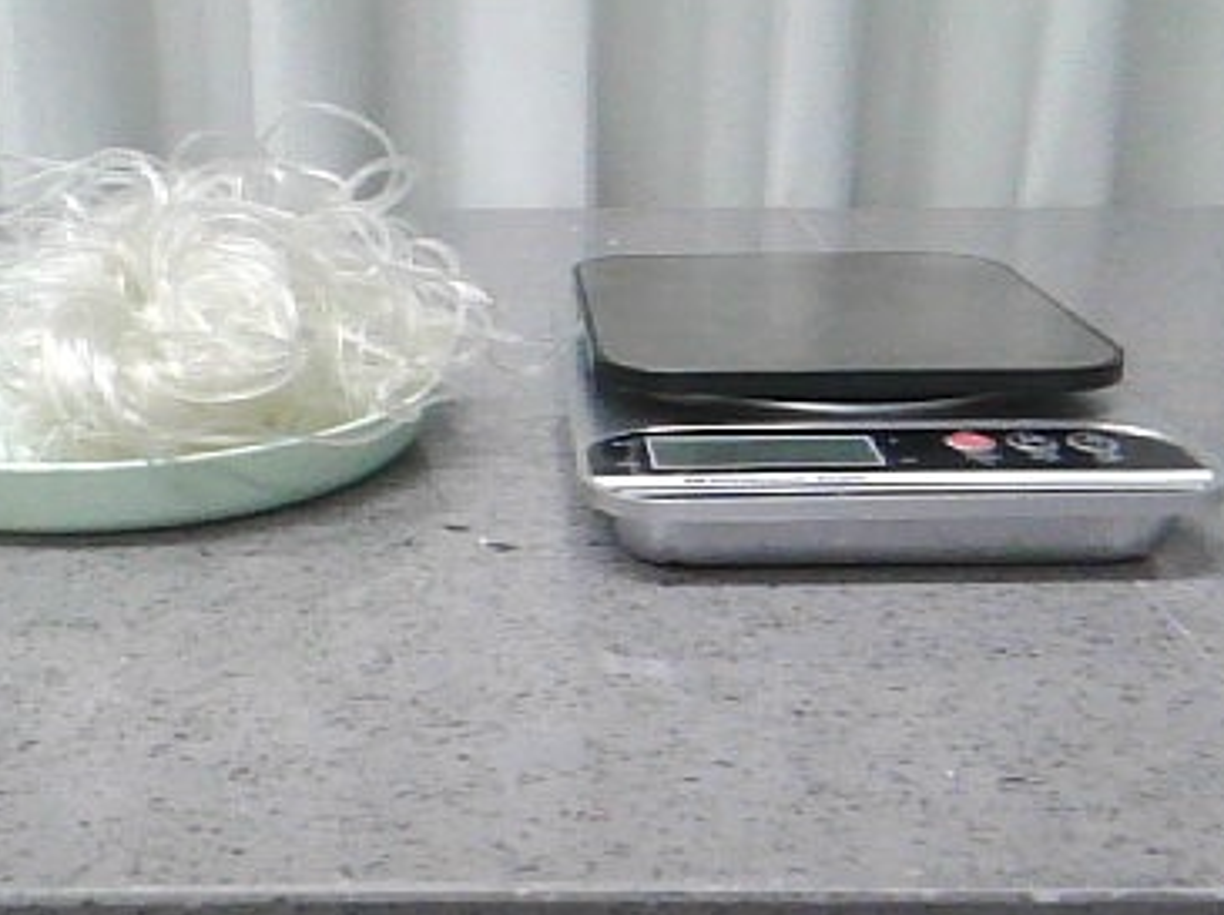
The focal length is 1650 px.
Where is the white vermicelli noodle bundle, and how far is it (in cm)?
(266, 283), 39.6 cm
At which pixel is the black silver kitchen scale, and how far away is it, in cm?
(739, 410), 42.2 cm
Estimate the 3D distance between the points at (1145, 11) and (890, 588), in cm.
66.3
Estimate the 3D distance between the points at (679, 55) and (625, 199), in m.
0.08
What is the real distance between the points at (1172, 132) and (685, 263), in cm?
27.3
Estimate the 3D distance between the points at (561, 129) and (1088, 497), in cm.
52.7
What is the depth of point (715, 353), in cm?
89.2
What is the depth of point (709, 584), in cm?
37.4
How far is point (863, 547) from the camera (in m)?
0.37
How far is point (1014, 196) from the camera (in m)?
0.86
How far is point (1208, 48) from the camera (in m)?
0.88
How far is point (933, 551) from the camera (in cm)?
37.0
